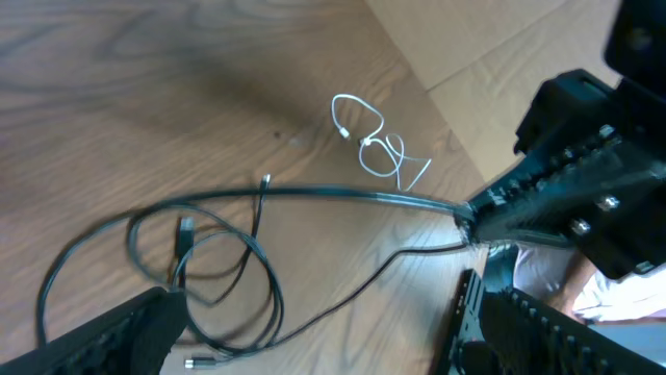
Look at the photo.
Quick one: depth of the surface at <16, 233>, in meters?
0.274 m from the camera.

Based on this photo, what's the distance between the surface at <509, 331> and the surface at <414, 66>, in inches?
It comes to 35.9 in.

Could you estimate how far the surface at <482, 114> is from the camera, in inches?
35.0 in.

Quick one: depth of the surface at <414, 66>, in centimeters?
90.8 cm, roughly.

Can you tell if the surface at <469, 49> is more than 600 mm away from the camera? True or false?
True

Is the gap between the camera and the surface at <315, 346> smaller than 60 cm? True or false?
True

